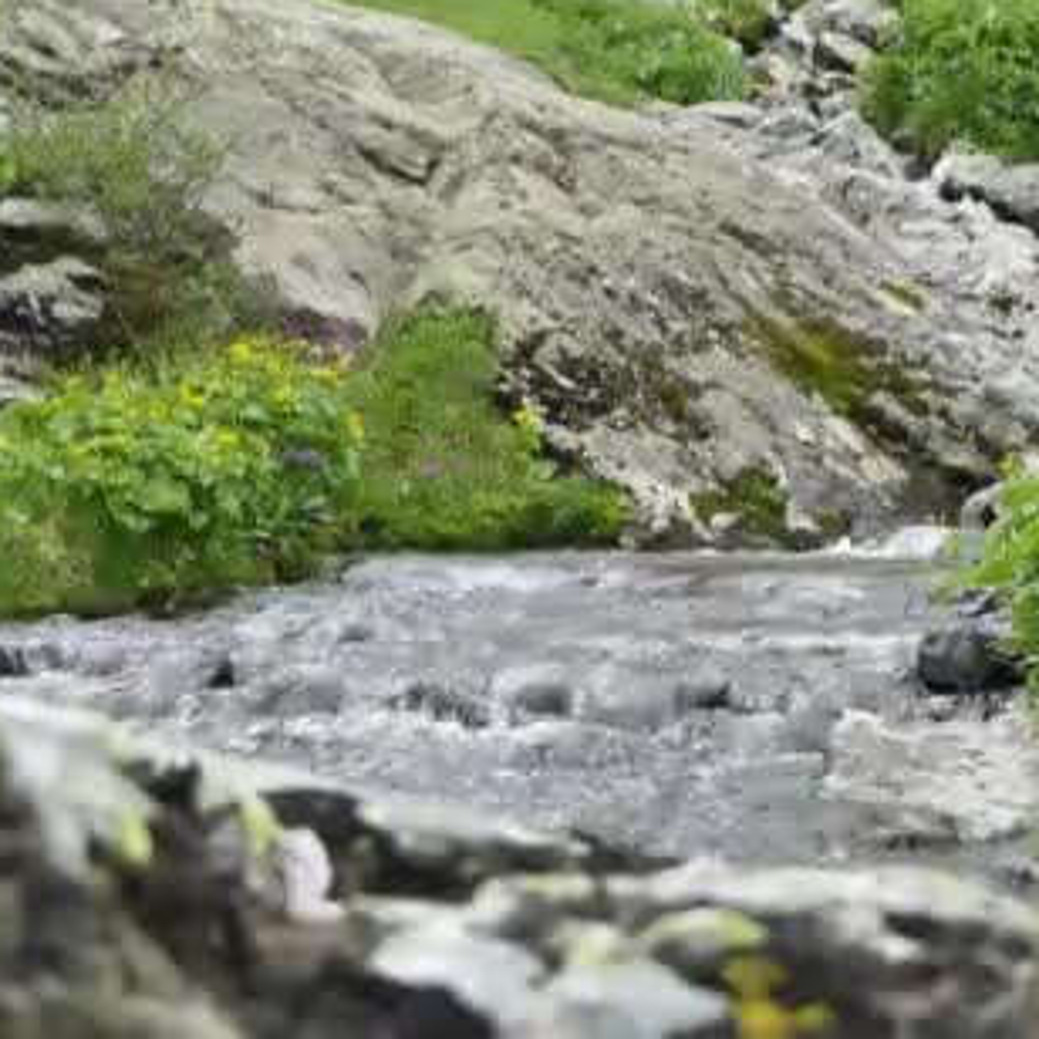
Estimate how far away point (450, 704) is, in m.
9.039
